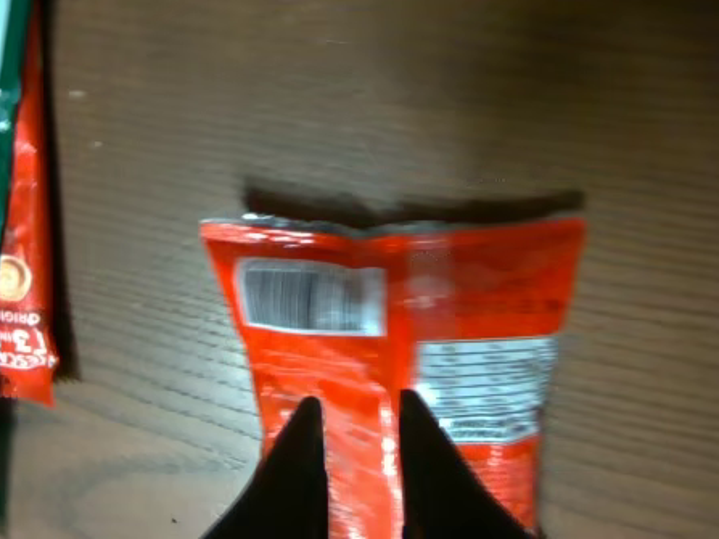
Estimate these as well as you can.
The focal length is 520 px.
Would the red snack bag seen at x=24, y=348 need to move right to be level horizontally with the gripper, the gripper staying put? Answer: yes
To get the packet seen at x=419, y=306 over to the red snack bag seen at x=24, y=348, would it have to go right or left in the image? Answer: left
